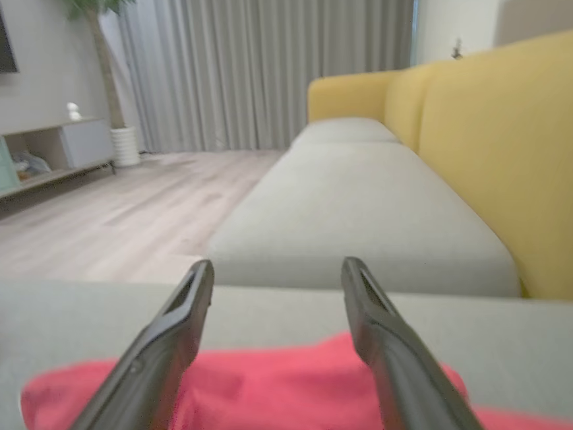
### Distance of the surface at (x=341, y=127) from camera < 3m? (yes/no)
yes

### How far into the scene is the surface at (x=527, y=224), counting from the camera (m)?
approximately 0.57m

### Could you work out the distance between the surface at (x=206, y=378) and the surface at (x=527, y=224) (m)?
approximately 0.61m

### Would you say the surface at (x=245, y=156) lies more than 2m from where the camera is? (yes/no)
yes

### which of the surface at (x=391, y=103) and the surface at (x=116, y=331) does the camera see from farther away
the surface at (x=391, y=103)

